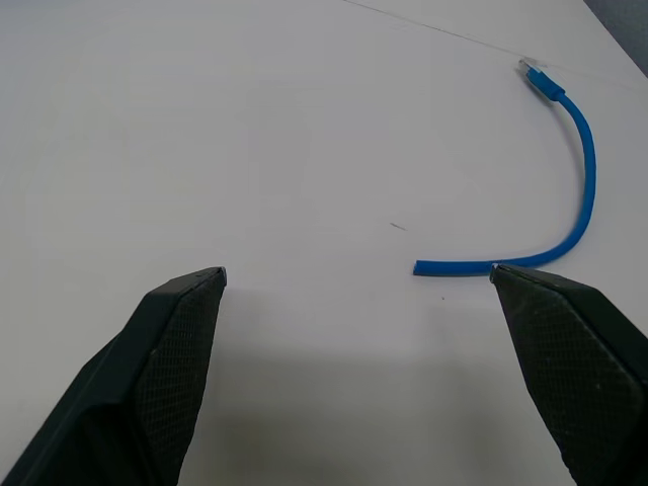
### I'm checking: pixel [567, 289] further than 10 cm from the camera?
No

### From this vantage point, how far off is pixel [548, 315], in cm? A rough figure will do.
8 cm

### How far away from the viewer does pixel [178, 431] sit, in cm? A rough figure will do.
7 cm

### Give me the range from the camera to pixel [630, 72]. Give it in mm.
279 mm

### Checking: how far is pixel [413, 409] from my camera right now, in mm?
109 mm

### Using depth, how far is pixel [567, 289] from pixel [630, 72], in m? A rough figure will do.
0.30 m

